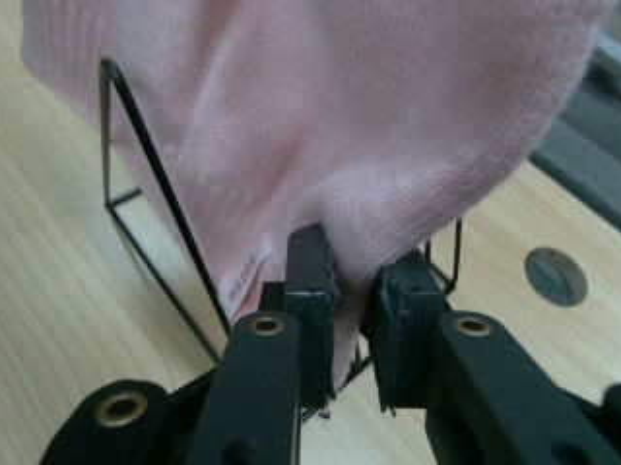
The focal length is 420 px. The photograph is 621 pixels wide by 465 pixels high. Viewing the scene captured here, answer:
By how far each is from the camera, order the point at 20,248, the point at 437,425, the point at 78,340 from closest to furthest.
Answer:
the point at 437,425 → the point at 78,340 → the point at 20,248

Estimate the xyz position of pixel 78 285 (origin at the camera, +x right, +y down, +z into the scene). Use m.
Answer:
(-0.142, 0.033, 0.256)

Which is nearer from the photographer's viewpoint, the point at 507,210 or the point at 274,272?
the point at 274,272

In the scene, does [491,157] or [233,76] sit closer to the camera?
[491,157]

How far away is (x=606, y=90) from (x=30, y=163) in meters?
1.765

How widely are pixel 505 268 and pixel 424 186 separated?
0.868 feet

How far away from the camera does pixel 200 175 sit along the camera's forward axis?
151mm

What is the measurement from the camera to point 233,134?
14.3 cm

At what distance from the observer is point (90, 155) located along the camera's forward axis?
12.08 inches

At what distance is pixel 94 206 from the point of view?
0.286 meters

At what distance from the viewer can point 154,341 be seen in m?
0.246

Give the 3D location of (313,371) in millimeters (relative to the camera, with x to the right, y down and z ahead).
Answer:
(1, 25, 77)

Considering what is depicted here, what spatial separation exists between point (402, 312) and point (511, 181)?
1.082 ft

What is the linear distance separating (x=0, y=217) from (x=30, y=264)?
0.043 meters

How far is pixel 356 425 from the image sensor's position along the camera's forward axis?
23.9 cm

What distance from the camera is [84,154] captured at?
307mm

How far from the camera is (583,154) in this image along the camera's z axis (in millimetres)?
1282
